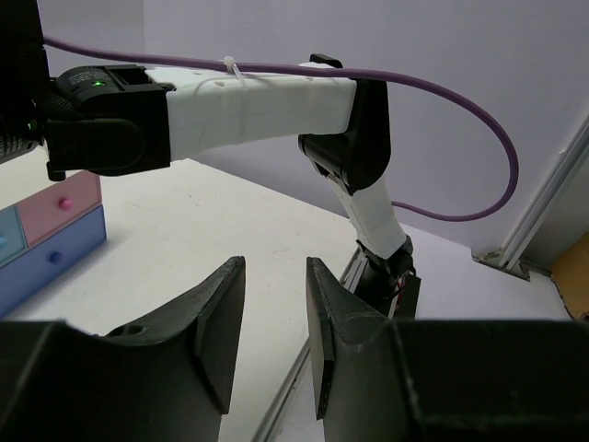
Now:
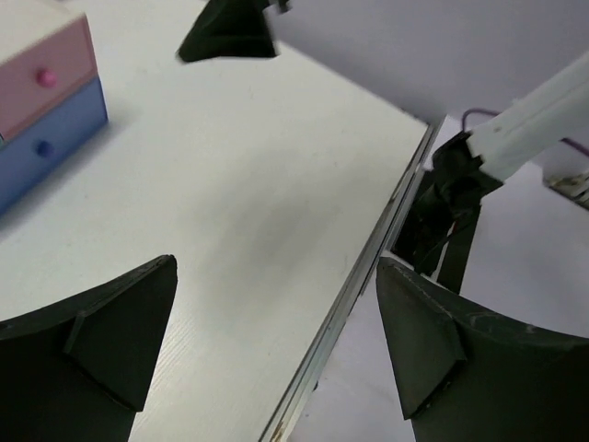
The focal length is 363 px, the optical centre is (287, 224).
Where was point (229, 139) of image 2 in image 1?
[203, 246]
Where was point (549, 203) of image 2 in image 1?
[481, 274]
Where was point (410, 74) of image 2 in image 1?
hidden
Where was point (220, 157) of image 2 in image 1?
[196, 259]
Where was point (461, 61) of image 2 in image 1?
hidden
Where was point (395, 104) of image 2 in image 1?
[341, 215]
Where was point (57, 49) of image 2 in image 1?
[76, 185]
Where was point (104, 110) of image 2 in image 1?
[104, 231]
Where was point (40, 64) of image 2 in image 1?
[62, 194]
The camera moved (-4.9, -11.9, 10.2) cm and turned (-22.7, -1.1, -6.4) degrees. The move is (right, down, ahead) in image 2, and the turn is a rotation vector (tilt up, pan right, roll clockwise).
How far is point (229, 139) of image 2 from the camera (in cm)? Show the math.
In image 1: (203, 246)
Lens distortion: small
Without the rotation = (203, 246) rotated by (22.7, 1.1, 6.4) degrees = (212, 88)
Parallax in y = 88 - 139 = -51 px
Pixels from centre = 88 - 224 = -136 px
Depth = (focal length · move down - pixels from centre · move ahead) / parallax = (363 · (-11.9) - (-136) · 10.2) / (-51) = (-4319.7 - (-1387.2)) / (-51) = -2932.5 / (-51) = 57.5 cm
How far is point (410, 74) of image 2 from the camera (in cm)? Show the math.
In image 1: hidden, so can't triangulate
Depth by eye ≈ 72.2 cm
